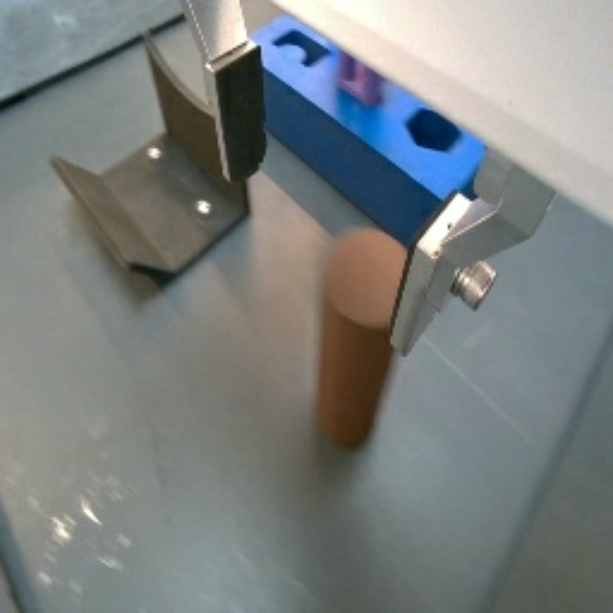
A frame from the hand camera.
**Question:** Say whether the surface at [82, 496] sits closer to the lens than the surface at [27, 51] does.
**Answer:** Yes.

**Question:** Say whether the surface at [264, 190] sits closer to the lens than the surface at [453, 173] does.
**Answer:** No.

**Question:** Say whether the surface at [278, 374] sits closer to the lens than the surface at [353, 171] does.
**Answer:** Yes.

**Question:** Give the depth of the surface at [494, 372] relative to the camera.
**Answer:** Roughly 25.0 cm.

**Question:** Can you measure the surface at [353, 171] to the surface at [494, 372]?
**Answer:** Roughly 15.6 cm.

